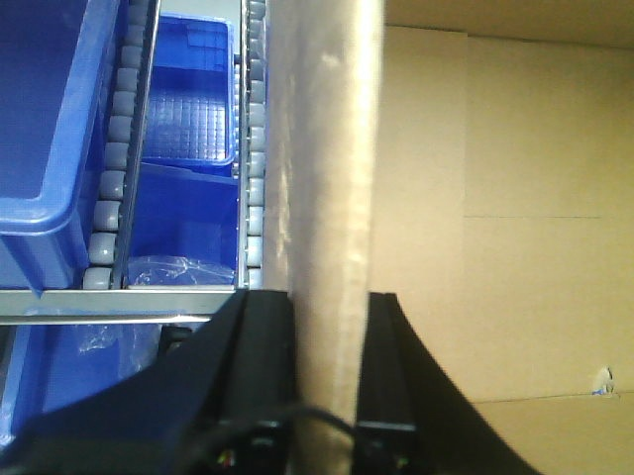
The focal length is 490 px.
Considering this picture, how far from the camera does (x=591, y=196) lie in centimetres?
36.7

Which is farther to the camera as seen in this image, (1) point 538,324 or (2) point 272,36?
(1) point 538,324

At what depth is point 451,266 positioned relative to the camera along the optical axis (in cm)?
33.9

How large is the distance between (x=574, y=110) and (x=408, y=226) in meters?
0.157

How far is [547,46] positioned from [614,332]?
217 mm

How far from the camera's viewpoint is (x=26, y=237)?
0.307m

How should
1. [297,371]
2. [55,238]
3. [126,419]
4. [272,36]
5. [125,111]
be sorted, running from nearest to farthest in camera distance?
[126,419] < [297,371] < [272,36] < [55,238] < [125,111]

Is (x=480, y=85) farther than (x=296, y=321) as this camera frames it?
Yes

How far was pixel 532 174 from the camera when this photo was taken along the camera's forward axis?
35.8 centimetres

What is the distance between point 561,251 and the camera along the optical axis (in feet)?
1.180

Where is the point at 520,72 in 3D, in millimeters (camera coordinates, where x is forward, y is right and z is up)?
(358, 156, 104)

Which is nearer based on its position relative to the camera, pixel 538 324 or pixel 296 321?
pixel 296 321

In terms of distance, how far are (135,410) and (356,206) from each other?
0.045 metres

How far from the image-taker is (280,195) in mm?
159

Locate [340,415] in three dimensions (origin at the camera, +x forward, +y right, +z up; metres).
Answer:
(0.083, 0.006, -0.034)

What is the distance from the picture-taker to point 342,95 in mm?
81

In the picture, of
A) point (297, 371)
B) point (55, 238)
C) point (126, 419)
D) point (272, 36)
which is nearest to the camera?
point (126, 419)

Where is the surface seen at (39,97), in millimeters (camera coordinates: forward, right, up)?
(509, -275, 122)

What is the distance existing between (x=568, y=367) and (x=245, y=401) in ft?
1.135

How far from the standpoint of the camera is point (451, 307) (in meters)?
0.338

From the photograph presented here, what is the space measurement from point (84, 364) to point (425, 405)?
910mm

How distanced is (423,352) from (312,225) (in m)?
0.033

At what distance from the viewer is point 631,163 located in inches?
14.69
